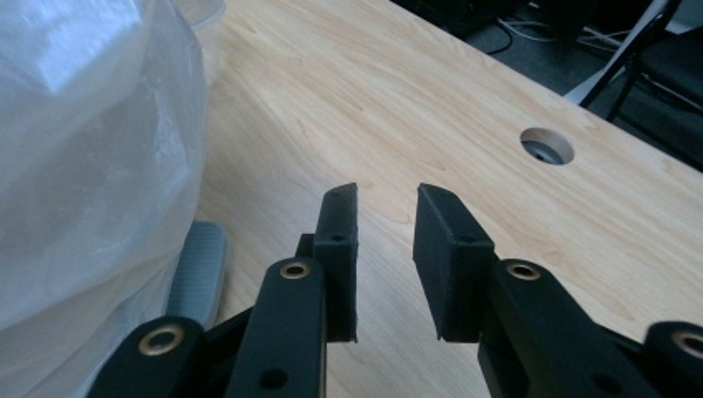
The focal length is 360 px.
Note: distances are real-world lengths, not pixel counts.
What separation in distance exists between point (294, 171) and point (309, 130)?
0.165 ft

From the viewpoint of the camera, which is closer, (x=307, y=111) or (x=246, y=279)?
(x=246, y=279)

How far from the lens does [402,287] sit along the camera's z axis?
237mm

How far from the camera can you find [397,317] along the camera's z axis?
8.83 inches

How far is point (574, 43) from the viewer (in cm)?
172.3

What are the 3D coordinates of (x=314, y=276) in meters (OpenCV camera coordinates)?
(-0.007, 0.015, 0.071)

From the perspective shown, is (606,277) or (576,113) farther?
(576,113)

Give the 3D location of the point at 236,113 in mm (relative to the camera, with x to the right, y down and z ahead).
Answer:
(-104, -77, 326)

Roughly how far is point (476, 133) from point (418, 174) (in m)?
0.08

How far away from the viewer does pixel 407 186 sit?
289 mm

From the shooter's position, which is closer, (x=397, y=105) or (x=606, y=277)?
(x=606, y=277)

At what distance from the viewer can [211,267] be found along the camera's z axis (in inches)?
7.89

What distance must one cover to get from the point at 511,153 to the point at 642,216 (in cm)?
11.2

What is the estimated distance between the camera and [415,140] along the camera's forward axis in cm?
32.3

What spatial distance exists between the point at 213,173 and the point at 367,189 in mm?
121

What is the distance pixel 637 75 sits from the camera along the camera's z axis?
0.84 meters

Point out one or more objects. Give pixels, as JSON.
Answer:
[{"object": "clear plastic liner bag", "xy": [90, 150]}]

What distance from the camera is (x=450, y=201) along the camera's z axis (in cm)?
9.4
